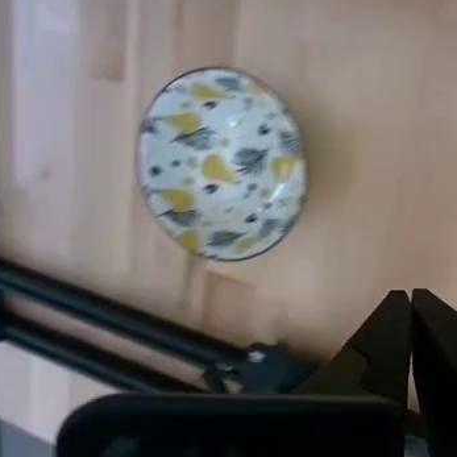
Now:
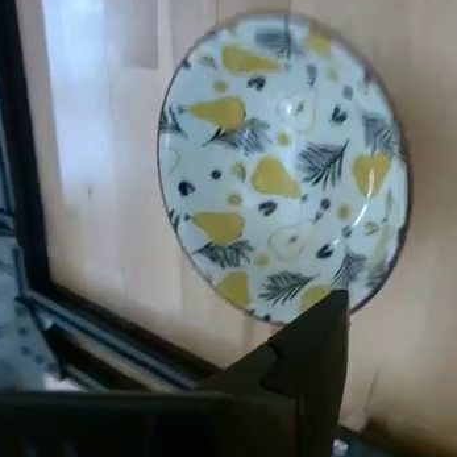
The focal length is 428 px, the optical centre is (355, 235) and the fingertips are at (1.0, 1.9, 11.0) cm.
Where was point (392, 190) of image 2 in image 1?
[296, 179]
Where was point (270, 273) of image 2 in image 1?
[214, 230]
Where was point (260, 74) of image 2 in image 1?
[213, 100]
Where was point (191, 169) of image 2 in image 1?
[160, 158]
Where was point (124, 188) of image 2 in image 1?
[82, 172]
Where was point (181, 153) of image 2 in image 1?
[153, 147]
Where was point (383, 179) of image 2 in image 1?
[291, 172]
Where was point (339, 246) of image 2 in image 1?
[260, 215]
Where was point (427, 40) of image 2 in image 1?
[318, 83]
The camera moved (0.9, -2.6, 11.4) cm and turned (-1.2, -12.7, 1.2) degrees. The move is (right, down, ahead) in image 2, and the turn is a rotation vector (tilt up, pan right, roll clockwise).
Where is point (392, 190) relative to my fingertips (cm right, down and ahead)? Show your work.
Match in image 1: (296, 179)
Lens distortion: small
With the camera's turn undone = (296, 179) rotated by (1.2, 12.7, -1.2) degrees = (390, 170)
Disparity in y = 170 - 190 = -20 px
Pixels from centre = 170 - 235 = -65 px
Depth = (focal length * move down - pixels from centre * move ahead) / disparity = (428 * (-2.6) - (-65) * 11.4) / (-20) = (-1112.8 - (-741)) / (-20) = -371.8 / (-20) = 18.6 cm
Right of the camera = (x - centre x) * depth / focal length = (392 - 355) * 18.6 / 428 = 1.6 cm
Down from the camera = (y - centre y) * depth / focal length = (190 - 235) * 18.6 / 428 = -2.0 cm
From the fingertips = (right, down, depth) - fingertips = (1.6, -2.0, 18.6) - (1.0, 1.9, 11.0) = (0.6, -3.9, 7.6) cm
Would the fingertips close on that exact spot? no
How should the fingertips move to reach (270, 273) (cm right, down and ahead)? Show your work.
Match in image 1: (214, 230)
Lens distortion: small
With the camera's turn undone = (214, 230) rotated by (1.2, 12.7, -1.2) degrees = (313, 223)
Disparity in y = 223 - 273 = -50 px
Pixels from centre = 223 - 235 = -12 px
Depth = (focal length * move down - pixels from centre * move ahead) / disparity = (428 * (-2.6) - (-12) * 11.4) / (-50) = (-1112.8 - (-136.8)) / (-50) = -976 / (-50) = 19.5 cm
Right of the camera = (x - centre x) * depth / focal length = (270 - 355) * 19.5 / 428 = -3.9 cm
Down from the camera = (y - centre y) * depth / focal length = (273 - 235) * 19.5 / 428 = 1.7 cm
From the fingertips = (right, down, depth) - fingertips = (-3.9, 1.7, 19.5) - (1.0, 1.9, 11.0) = (-4.9, -0.2, 8.5) cm
Would the fingertips close on that exact spot? no
